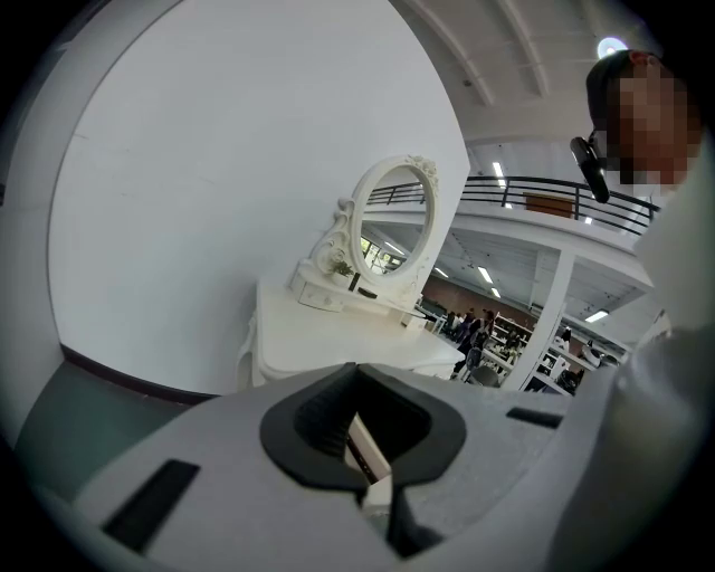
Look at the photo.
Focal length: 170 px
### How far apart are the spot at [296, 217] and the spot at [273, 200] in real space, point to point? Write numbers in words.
ten centimetres

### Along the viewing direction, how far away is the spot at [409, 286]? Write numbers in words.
ninety-eight centimetres

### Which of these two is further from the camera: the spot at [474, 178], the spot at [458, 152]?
the spot at [474, 178]

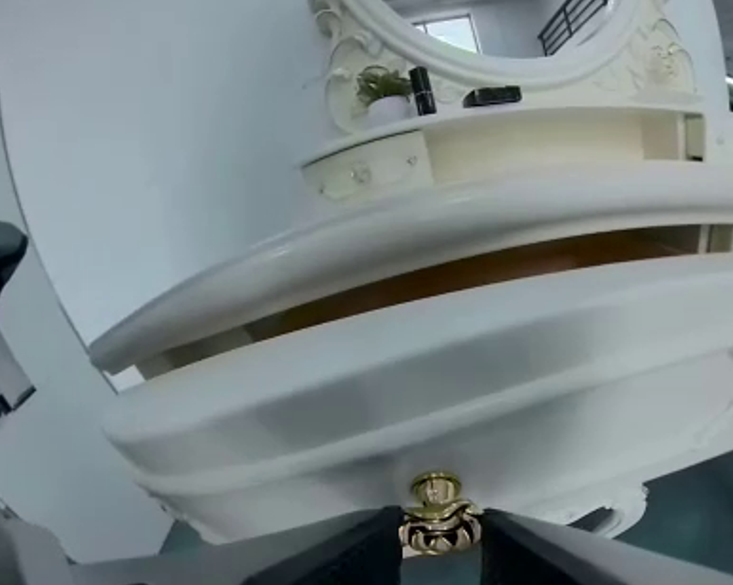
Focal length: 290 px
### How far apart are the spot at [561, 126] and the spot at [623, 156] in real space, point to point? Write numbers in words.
fifteen centimetres

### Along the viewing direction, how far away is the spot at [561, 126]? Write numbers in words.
thirty-seven centimetres

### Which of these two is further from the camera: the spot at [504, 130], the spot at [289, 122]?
the spot at [289, 122]

